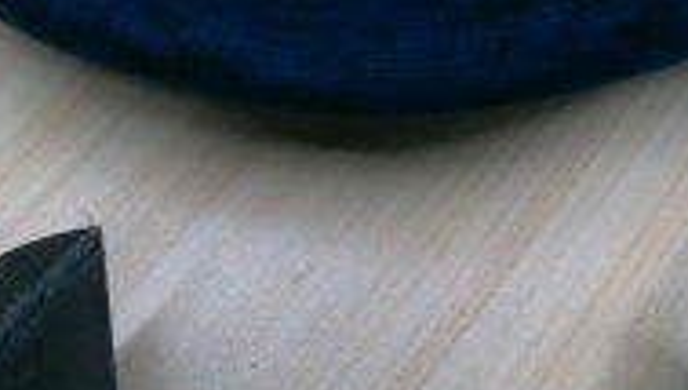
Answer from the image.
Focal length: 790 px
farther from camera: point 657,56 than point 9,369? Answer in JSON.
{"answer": true}
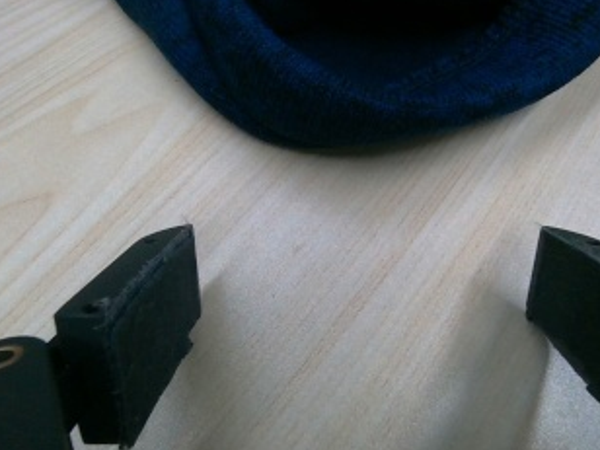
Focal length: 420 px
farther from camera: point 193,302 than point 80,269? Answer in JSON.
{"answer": false}
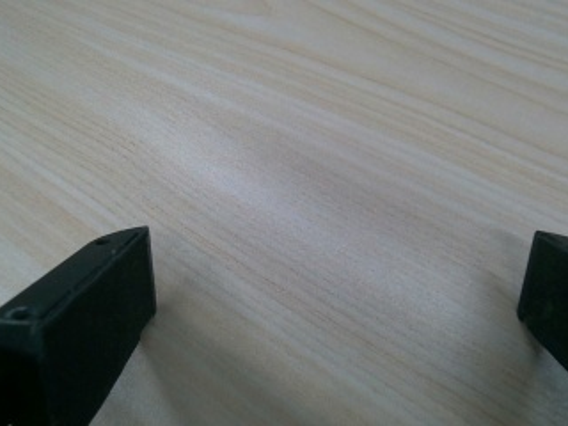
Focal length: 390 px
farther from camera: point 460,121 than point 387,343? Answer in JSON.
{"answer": true}
